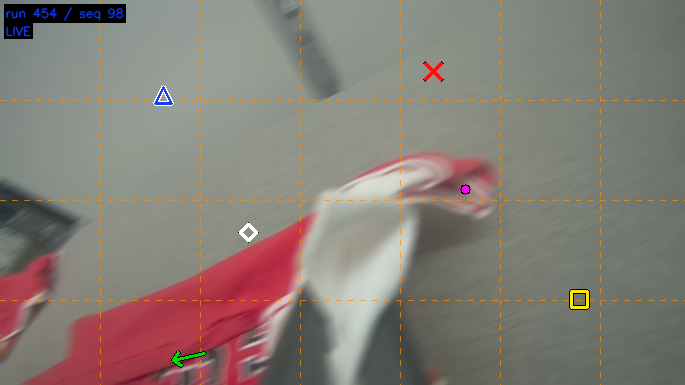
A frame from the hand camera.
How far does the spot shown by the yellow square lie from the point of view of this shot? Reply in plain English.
Roughly 118 mm from the viewpoint.

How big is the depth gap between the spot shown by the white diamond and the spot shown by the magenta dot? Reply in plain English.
Approximately 113 mm.

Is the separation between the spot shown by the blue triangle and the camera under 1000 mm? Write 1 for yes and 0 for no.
1

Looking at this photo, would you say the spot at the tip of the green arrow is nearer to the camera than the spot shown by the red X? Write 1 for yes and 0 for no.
1

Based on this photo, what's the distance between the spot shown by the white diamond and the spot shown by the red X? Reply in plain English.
approx 250 mm

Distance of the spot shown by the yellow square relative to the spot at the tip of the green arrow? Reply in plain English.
Estimated: 254 mm.

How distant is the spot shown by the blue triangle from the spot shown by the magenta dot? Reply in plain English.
Just about 728 mm.

